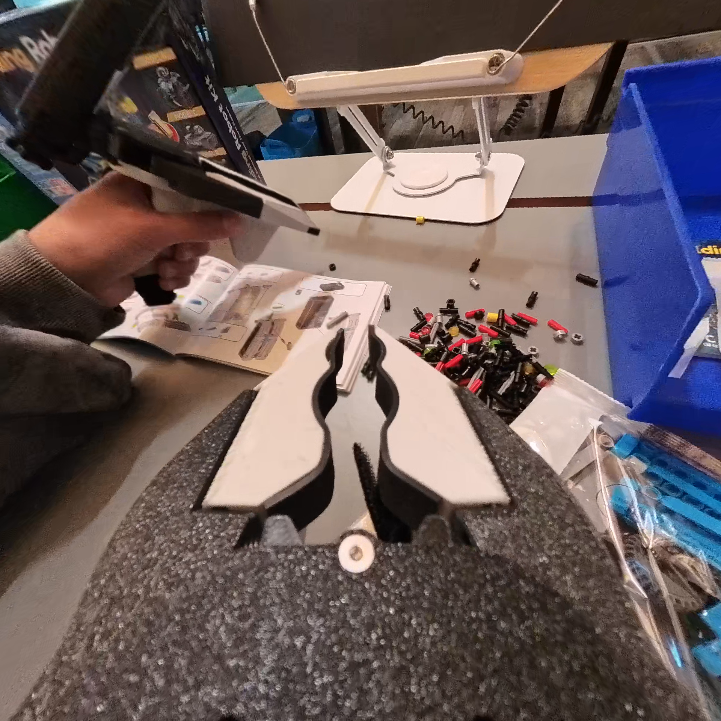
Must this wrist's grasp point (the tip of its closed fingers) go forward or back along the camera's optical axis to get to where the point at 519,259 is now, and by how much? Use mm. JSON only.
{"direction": "forward", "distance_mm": 141}

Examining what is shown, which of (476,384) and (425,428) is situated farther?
(476,384)

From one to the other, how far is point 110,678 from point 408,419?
0.068 m

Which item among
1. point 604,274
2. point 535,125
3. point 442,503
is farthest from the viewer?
point 535,125

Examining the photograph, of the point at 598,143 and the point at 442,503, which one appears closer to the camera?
the point at 442,503

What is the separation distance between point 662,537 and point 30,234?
391 millimetres

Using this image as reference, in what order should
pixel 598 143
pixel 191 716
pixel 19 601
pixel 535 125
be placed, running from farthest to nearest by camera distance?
pixel 535 125 > pixel 598 143 > pixel 19 601 > pixel 191 716

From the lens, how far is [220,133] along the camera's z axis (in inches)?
14.22

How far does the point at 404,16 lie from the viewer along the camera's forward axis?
9.46 inches

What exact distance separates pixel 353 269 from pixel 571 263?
0.209 metres

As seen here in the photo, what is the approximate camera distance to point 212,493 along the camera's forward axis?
65mm

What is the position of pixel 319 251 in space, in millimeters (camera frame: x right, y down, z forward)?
(-50, -131, 363)

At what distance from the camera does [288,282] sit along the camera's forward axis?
32.1 centimetres

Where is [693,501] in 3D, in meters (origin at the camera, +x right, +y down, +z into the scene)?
(0.166, 0.070, 0.151)

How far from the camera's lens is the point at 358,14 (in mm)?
254

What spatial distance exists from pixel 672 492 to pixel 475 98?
1.072 feet

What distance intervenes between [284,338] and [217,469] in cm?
21.9

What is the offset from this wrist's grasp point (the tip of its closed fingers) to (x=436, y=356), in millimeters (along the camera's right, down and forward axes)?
(61, 12, 88)

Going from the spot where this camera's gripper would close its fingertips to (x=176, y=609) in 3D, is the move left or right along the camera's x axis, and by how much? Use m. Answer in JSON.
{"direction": "left", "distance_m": 0.027}

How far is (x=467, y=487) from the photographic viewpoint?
2.61 inches

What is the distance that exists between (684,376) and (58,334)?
43.0 cm

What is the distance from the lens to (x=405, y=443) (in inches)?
3.02

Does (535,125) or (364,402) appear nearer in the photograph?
(364,402)

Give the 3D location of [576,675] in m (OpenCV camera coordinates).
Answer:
(0.028, 0.041, 0.039)

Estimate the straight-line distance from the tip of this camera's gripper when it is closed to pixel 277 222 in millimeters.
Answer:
156

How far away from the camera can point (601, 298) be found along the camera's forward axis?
0.250m

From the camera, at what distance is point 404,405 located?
88mm
